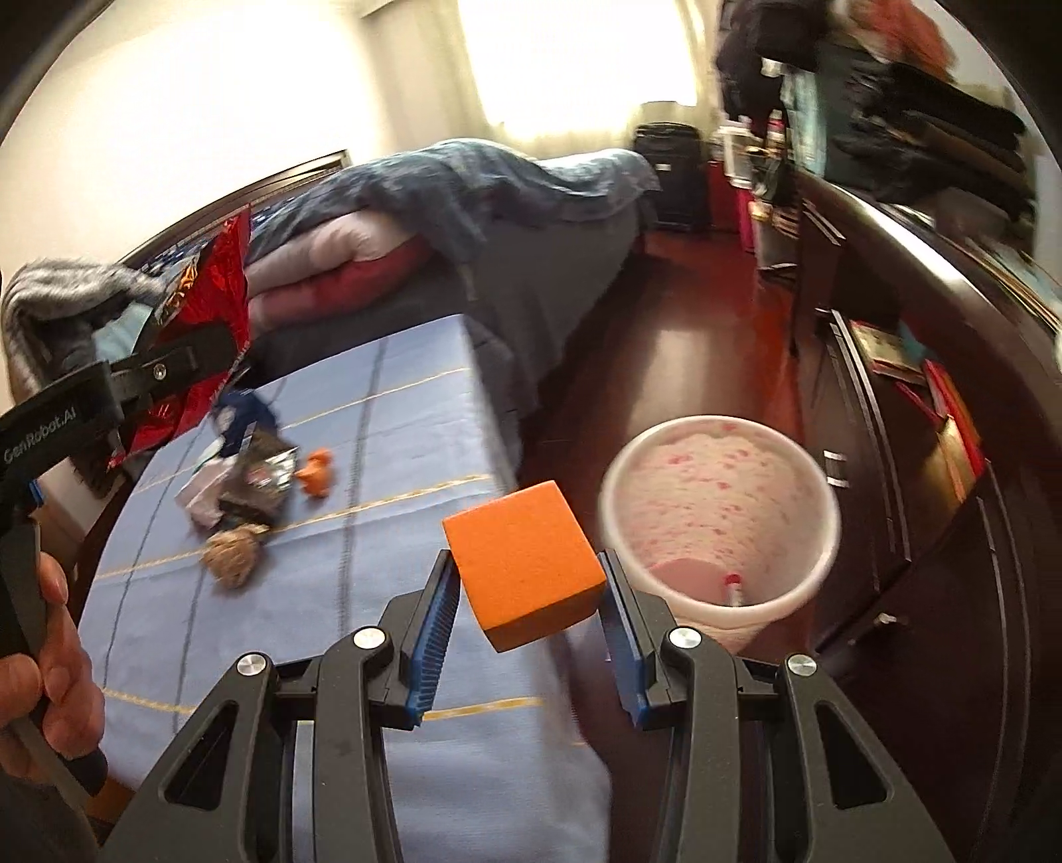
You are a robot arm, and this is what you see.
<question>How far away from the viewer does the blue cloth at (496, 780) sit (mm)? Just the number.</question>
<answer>143</answer>
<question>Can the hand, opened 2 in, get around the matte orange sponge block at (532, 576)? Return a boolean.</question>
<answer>true</answer>
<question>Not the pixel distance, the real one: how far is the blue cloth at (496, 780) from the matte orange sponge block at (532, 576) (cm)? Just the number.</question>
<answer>12.7</answer>
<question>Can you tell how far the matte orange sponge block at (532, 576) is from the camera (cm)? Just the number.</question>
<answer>9.9</answer>
